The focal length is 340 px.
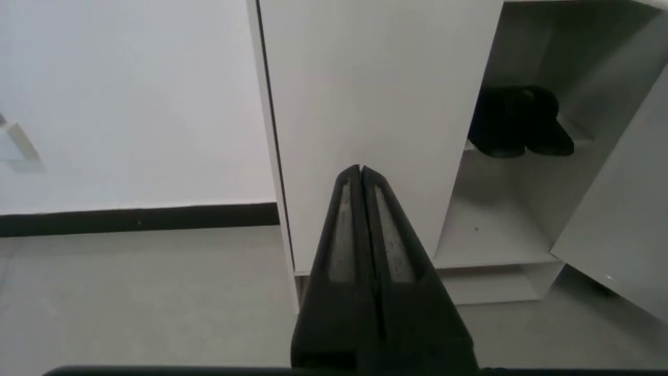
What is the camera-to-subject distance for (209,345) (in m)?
0.563

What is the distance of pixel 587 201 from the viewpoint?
46.1 centimetres

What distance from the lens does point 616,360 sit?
54.2 cm

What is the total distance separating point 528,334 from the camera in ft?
1.890

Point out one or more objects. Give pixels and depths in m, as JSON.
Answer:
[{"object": "black slippers", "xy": [522, 123], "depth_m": 0.475}]

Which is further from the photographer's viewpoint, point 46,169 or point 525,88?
point 46,169

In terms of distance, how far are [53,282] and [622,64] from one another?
0.974m

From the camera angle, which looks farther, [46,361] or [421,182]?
[46,361]

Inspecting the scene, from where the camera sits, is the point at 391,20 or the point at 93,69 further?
the point at 93,69

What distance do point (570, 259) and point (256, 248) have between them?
54.7 cm

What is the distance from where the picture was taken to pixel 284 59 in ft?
0.975

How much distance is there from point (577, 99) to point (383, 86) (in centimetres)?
34.3

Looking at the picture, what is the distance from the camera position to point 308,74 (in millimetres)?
309

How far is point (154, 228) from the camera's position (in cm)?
72.5

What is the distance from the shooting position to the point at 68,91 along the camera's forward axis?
548 mm

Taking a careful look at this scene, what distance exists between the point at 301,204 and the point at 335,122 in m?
0.113

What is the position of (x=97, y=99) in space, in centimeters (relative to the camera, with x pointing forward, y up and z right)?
(55.9, 15.1, -38.7)

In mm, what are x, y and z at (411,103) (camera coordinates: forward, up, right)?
(341, 87, 78)
